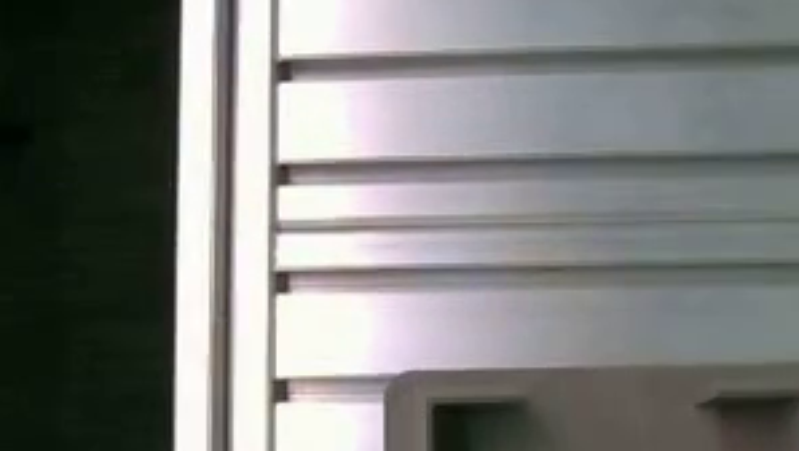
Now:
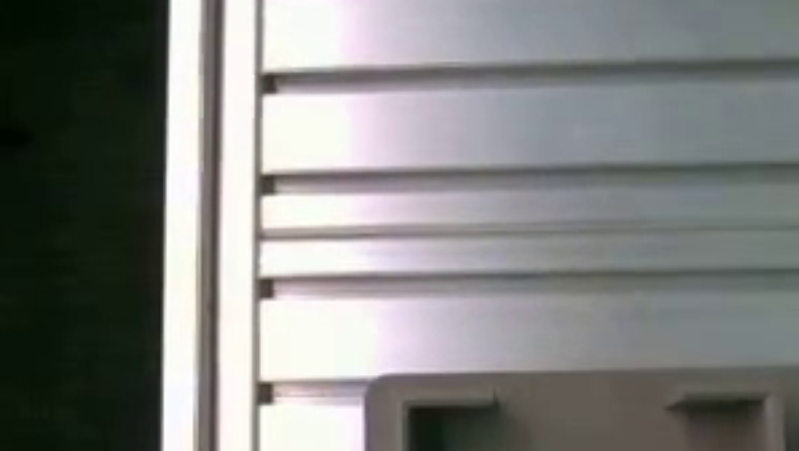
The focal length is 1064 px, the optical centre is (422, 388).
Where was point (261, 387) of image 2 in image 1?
[276, 385]
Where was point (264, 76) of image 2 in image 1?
[278, 63]
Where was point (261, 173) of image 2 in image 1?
[276, 162]
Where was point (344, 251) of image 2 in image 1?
[362, 243]
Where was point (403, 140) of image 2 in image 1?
[422, 129]
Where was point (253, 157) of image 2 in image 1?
[268, 146]
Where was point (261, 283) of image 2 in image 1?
[276, 276]
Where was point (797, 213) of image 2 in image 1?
out of view
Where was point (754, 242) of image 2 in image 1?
[786, 235]
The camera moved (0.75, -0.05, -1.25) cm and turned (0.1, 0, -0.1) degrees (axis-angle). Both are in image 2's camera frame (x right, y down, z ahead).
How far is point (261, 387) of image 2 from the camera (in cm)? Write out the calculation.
In image 1: (276, 385)
Lens distortion: small
Corrected for the turn = (276, 385) rotated by (-0.1, 0, 0.1) degrees = (276, 387)
Disparity in x = 276 − 261 = 15 px
Pixels from centre = 276 − 422 = -146 px
Depth = (focal length × move right − pixels from centre × move ahead) / disparity = (1064 × 0.75 − (-146) × (-1.25)) / 15 = (798 − 182.5) / 15 = 615.5 / 15 = 41.0 cm
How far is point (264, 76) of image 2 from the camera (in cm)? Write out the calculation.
In image 1: (278, 63)
Lens distortion: small
Corrected for the turn = (278, 63) rotated by (-0.1, 0, 0.1) degrees = (279, 65)
Disparity in x = 279 − 264 = 15 px
Pixels from centre = 279 − 422 = -143 px
Depth = (focal length × move right − pixels from centre × move ahead) / disparity = (1064 × 0.75 − (-143) × (-1.25)) / 15 = (798 − 178.75) / 15 = 619.25 / 15 = 41.3 cm
